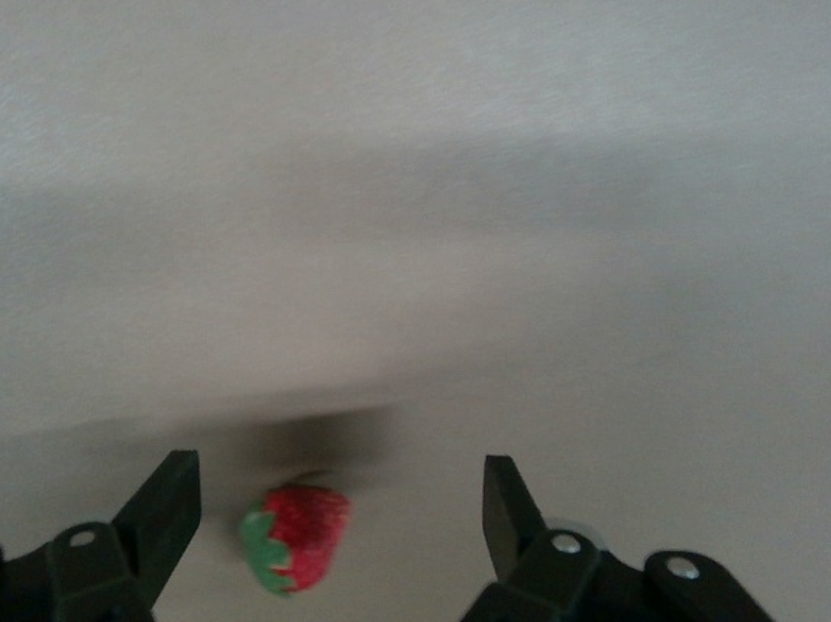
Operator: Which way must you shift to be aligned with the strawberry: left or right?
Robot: left
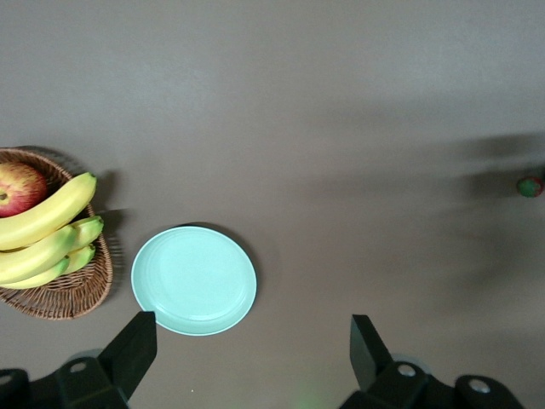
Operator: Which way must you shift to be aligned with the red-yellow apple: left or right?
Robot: left
